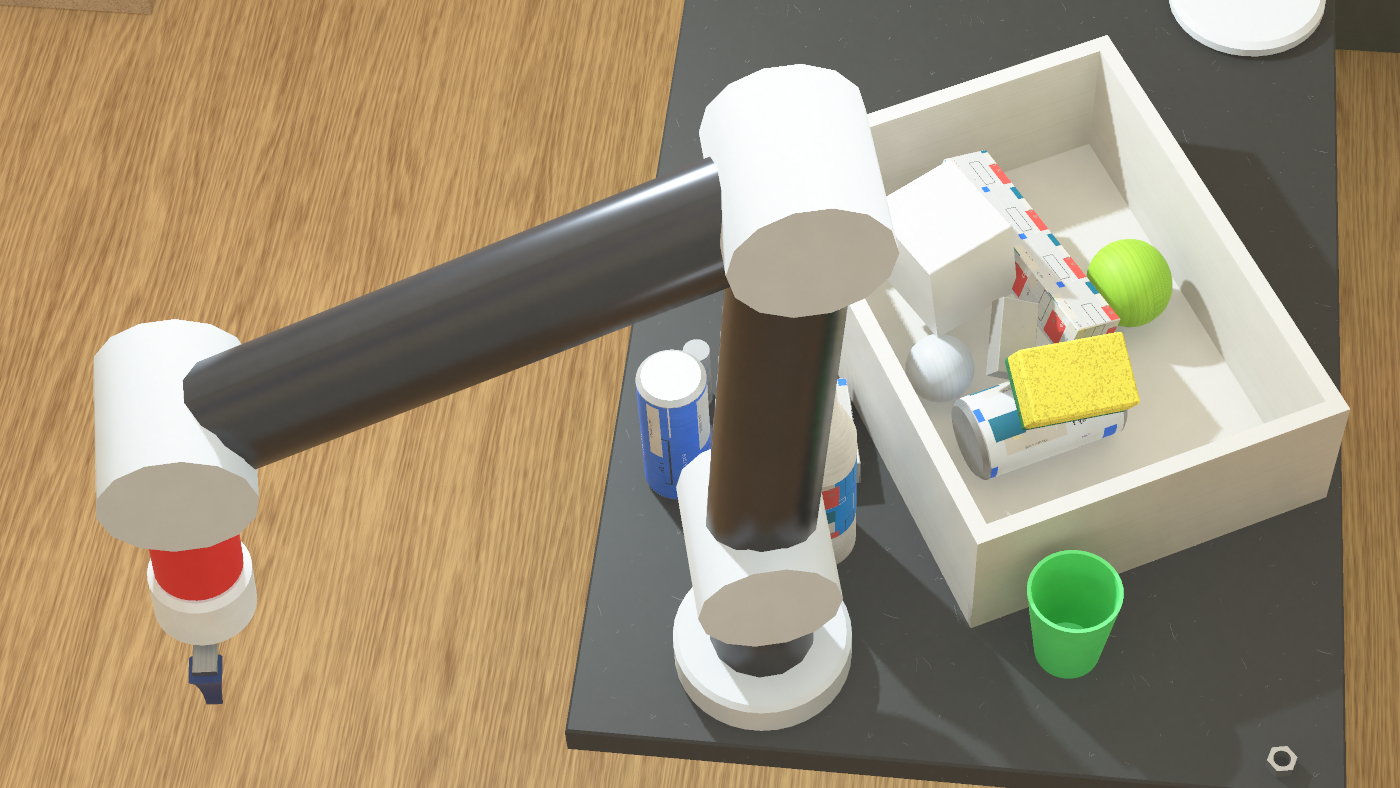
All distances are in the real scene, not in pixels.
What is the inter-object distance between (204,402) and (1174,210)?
0.855 metres

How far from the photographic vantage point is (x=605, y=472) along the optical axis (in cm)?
315.2

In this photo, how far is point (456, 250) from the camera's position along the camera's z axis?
3.343m

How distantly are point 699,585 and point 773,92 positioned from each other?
42.8cm

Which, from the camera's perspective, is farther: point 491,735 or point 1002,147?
point 491,735

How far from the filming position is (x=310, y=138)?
3.453 m

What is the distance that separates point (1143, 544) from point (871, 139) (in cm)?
56.8

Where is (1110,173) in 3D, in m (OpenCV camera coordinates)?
(0.343, -0.184, 2.306)

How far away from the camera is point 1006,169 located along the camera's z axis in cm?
231.6

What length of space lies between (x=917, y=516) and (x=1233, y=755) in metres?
0.299

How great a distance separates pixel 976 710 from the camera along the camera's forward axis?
6.674ft

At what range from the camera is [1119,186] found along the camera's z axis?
2296 mm

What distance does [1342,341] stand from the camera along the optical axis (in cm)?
321.5

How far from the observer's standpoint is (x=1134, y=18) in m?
2.414

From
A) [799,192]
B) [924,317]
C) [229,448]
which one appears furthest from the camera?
[924,317]

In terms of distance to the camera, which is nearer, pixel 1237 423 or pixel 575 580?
pixel 1237 423

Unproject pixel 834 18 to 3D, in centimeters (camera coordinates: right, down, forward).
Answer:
(11.8, -33.0, 242.8)

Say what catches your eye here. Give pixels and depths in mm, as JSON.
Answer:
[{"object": "box", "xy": [1041, 261], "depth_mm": 2151}, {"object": "cup", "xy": [1072, 610], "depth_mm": 2057}]
